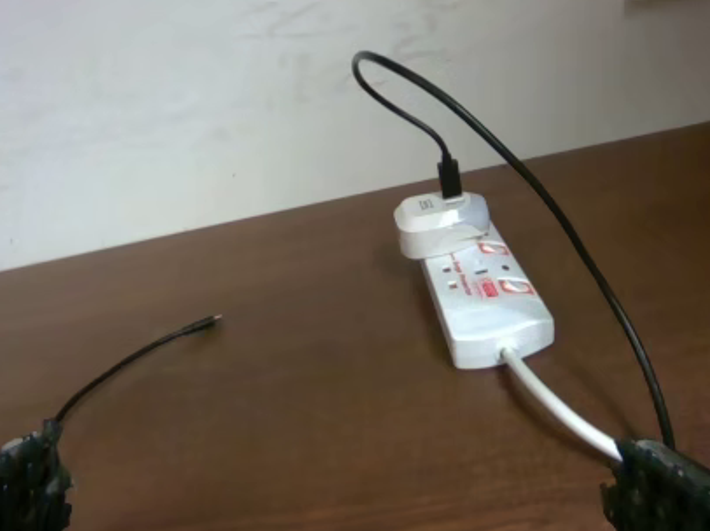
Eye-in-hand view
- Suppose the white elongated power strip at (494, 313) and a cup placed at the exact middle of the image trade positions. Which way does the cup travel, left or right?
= right
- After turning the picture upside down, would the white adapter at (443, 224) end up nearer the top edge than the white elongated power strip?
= no
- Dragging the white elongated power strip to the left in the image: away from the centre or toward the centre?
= toward the centre
